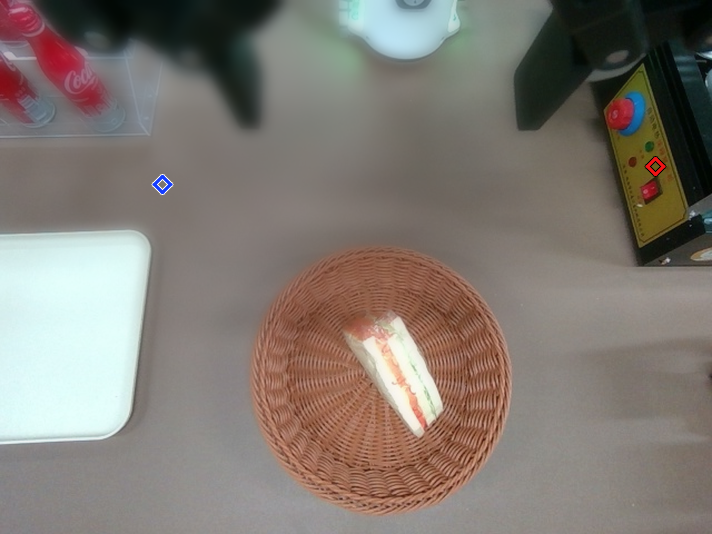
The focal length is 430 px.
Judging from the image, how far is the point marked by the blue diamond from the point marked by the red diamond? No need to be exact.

67cm.

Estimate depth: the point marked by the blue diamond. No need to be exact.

62cm.

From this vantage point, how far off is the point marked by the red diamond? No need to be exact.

55cm.

